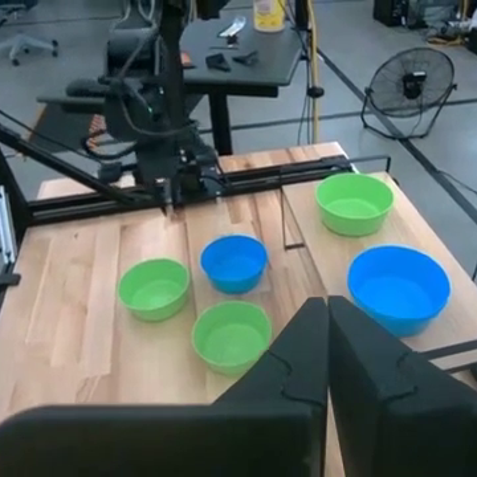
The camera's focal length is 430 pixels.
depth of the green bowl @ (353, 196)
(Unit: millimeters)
701
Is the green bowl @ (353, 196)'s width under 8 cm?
No
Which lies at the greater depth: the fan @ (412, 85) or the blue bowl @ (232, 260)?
fan
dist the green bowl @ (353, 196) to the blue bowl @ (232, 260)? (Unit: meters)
0.266
